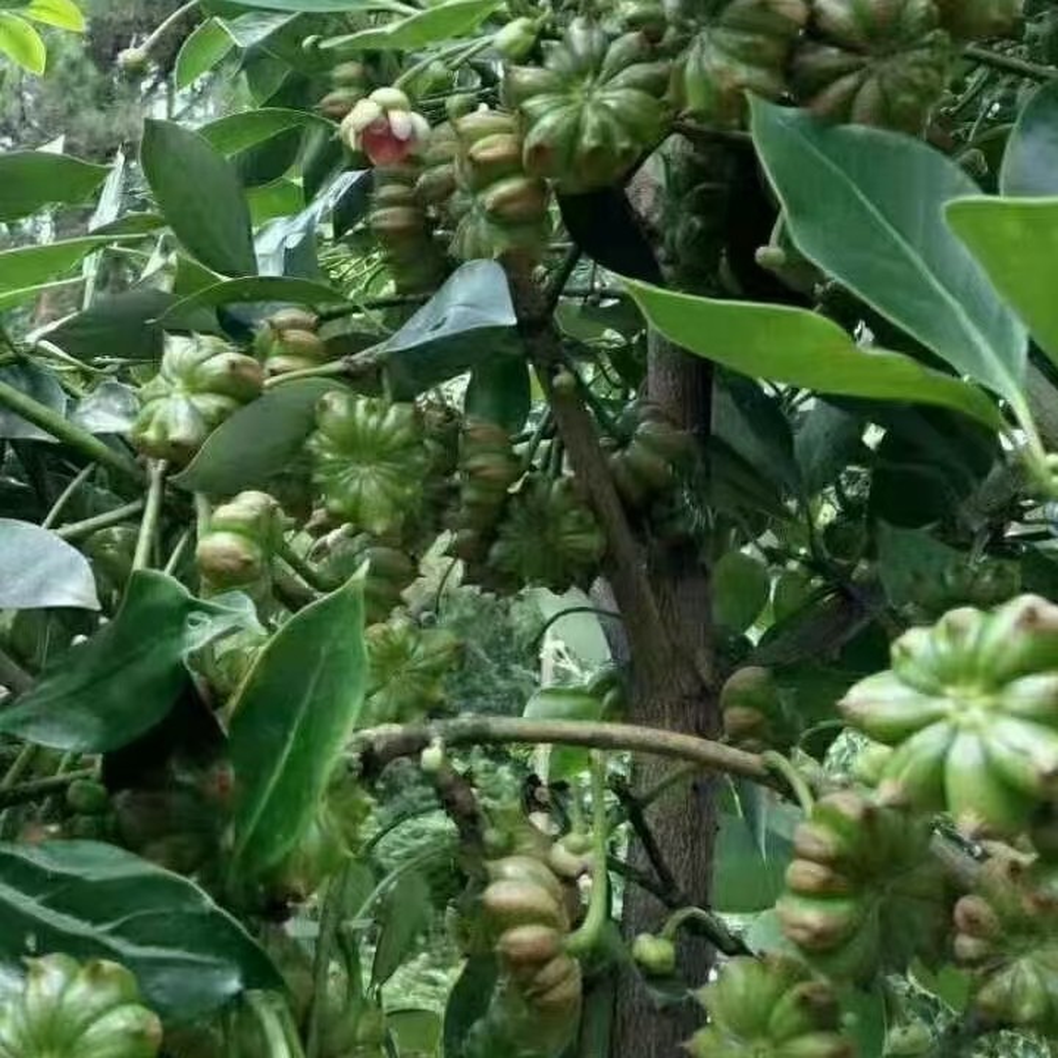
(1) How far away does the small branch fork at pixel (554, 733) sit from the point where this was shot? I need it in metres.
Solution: 0.717
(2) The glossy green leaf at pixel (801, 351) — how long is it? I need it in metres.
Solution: 0.098
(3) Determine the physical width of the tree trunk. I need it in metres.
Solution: 0.028
